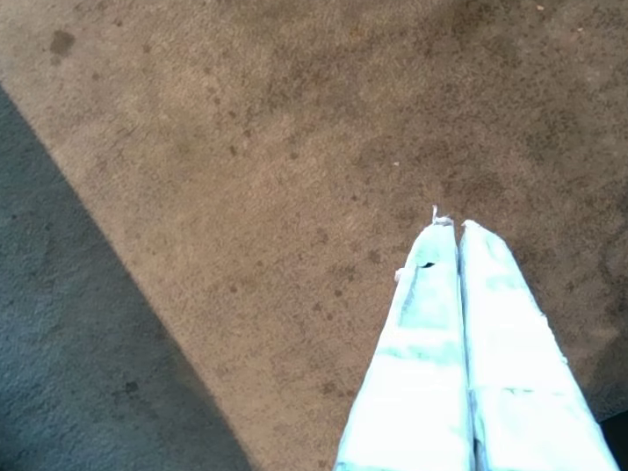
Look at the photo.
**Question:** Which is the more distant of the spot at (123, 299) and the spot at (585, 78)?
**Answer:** the spot at (123, 299)

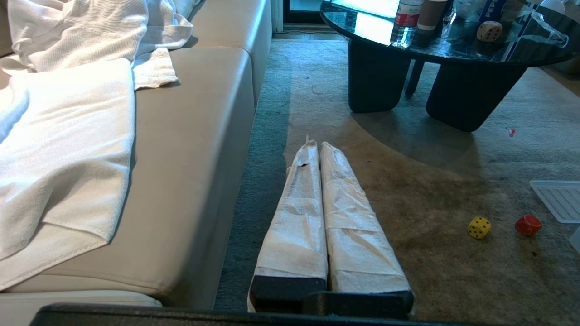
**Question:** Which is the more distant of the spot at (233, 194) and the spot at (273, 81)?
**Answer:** the spot at (273, 81)

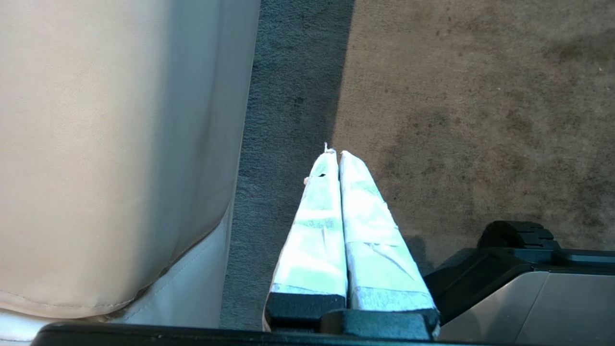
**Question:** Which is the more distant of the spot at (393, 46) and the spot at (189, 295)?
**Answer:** the spot at (393, 46)

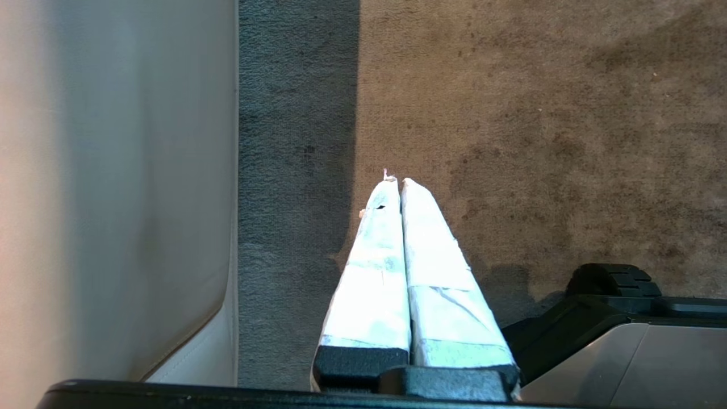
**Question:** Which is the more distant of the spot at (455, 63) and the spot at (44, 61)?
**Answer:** the spot at (455, 63)

